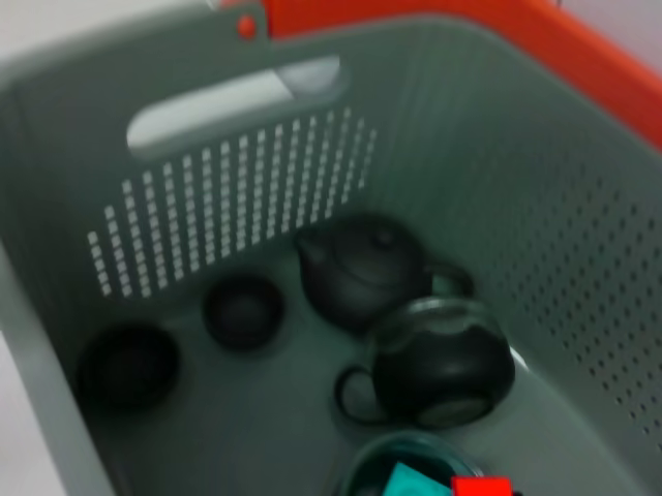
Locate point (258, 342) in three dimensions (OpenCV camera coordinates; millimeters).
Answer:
(-46, 53, 366)

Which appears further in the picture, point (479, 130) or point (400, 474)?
point (479, 130)

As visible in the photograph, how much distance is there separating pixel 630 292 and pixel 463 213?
4.47 inches

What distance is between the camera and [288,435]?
13.79 inches

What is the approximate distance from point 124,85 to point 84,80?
1.6cm

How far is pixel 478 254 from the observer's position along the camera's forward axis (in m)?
0.401

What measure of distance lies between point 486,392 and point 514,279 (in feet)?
0.290

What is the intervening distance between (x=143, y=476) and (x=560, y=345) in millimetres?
244

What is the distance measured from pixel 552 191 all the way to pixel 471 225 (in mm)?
72

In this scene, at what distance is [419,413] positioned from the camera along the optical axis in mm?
330

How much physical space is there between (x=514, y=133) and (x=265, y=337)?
0.592ft

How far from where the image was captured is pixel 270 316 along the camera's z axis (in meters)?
0.374

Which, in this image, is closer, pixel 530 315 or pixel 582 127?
pixel 582 127

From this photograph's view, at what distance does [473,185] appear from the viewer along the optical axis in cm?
37.9

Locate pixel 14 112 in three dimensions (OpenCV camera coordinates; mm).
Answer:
(-120, -52, 236)

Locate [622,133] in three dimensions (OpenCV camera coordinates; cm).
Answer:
(12.9, -5.3, 28.7)

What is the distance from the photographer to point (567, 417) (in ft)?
1.250

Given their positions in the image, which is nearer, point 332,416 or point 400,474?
point 400,474

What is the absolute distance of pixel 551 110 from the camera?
0.311 m

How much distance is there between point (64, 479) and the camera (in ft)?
0.544

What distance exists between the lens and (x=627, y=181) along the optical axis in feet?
0.964
